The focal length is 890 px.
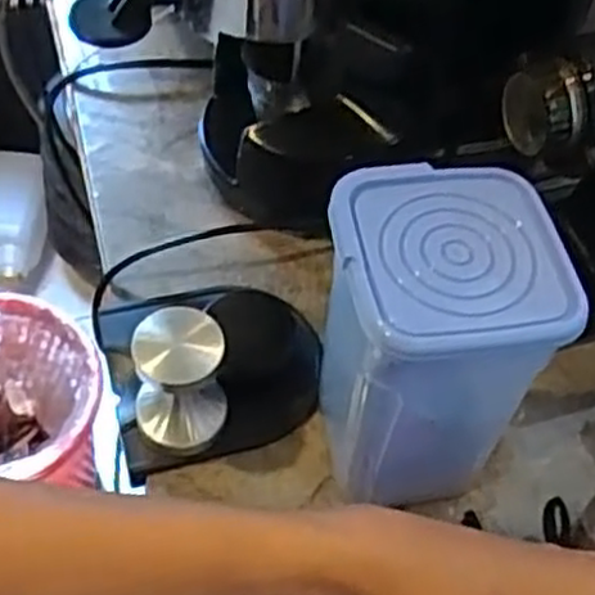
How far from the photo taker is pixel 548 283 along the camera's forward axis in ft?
1.33

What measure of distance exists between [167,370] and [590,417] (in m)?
0.29

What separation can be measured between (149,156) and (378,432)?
348mm

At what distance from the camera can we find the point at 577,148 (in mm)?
506

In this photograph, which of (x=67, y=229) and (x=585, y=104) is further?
(x=67, y=229)

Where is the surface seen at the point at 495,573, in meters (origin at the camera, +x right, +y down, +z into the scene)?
(0.065, 0.090, 0.294)

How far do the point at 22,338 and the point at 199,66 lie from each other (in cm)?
76.1

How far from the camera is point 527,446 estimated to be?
577 mm

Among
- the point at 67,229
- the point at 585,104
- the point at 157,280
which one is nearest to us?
the point at 585,104

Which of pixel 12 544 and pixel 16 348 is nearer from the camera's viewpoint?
pixel 12 544

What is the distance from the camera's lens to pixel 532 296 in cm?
40.5

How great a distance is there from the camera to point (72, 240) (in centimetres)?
170.5

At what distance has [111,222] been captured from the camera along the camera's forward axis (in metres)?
0.67

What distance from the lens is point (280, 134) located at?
24.06 inches

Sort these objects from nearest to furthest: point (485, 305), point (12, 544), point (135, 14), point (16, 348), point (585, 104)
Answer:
point (12, 544)
point (485, 305)
point (585, 104)
point (135, 14)
point (16, 348)

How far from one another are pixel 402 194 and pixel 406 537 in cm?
18.8

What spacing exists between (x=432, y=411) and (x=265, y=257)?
23.9cm

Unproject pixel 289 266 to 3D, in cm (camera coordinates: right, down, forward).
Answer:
(-0.6, -2.3, 64.9)

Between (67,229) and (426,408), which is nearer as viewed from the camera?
(426,408)

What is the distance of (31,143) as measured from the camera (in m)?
1.82

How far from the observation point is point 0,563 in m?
0.31

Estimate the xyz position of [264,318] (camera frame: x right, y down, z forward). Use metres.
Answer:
(-0.022, 0.013, 0.580)

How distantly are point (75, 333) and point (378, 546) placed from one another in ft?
3.51
